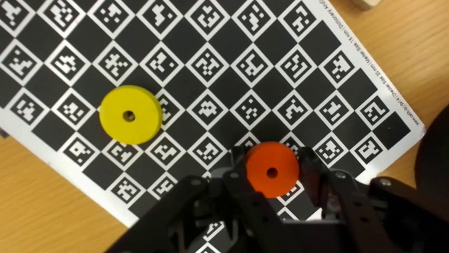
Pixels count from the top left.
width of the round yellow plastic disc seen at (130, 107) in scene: 1.5 in
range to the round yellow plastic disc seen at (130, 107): 6.1 in
